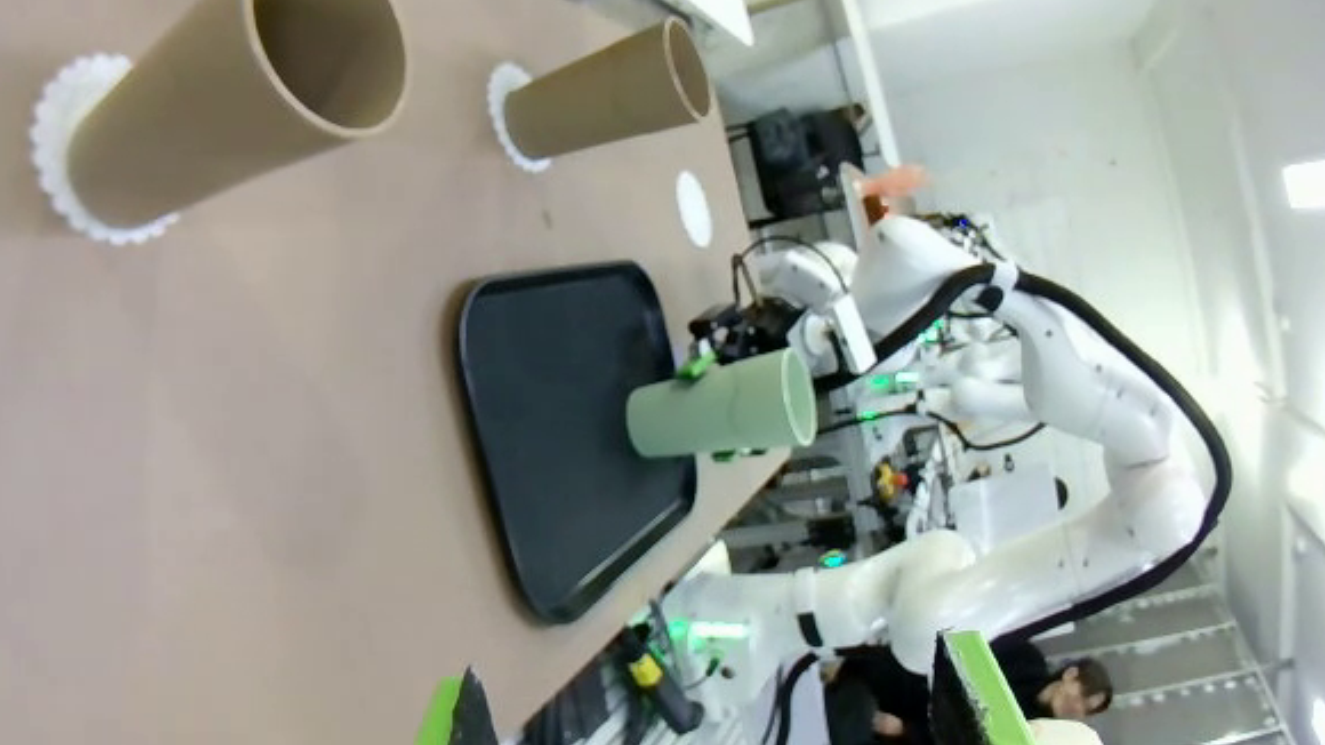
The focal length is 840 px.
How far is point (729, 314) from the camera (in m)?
0.819
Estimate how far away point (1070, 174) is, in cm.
438.5
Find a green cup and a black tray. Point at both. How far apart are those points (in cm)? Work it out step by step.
Green cup: at (752, 403), depth ≈ 71.7 cm
Black tray: at (556, 346), depth ≈ 67.4 cm
Gap in the image plane ≈ 17.1 cm
Depth gap = 71.7 − 67.4 = 4.3 cm
Total distance = √(gap in the image plane² + depth gap²) = √(17.1² + 4.3²) = 17.6 cm
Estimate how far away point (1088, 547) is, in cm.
85.9
